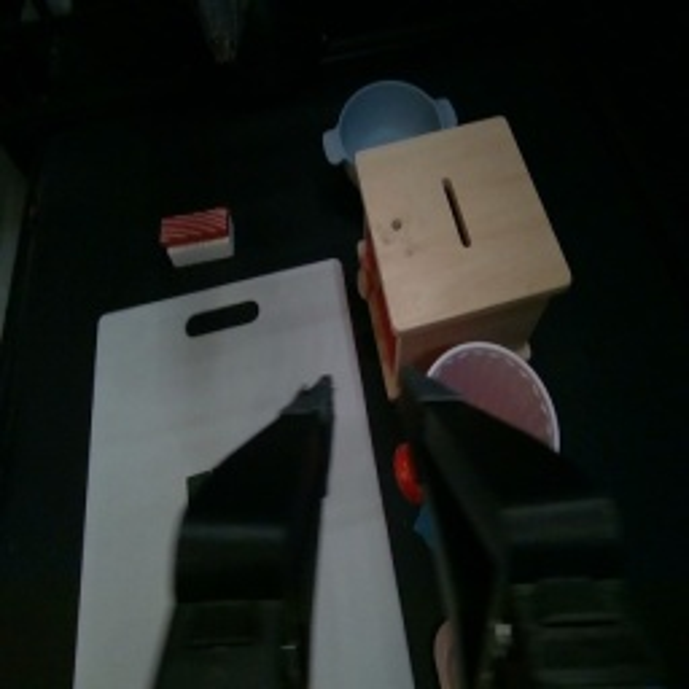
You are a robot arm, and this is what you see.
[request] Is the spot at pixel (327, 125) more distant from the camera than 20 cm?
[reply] yes
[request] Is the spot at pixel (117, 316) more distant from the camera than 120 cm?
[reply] no
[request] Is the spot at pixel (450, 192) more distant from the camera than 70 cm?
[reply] no
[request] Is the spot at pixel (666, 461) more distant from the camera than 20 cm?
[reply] yes
